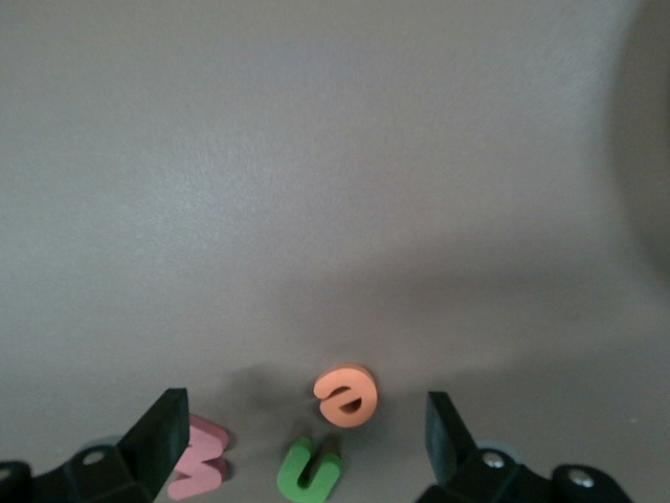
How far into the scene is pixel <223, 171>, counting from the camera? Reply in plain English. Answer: The scene depth at pixel <223, 171> is 7.0 inches.
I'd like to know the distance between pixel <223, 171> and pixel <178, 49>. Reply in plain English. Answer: As the crow flies, pixel <223, 171> to pixel <178, 49> is 2.2 inches.
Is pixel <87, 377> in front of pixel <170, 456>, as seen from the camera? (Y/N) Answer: N
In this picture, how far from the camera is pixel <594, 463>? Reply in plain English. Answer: In camera coordinates, pixel <594, 463> has a depth of 6.8 inches.
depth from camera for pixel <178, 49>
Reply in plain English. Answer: Pixel <178, 49> is at a depth of 6.9 inches.
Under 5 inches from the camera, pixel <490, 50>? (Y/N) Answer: N
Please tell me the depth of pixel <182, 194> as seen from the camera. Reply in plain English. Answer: The depth of pixel <182, 194> is 7.0 inches.
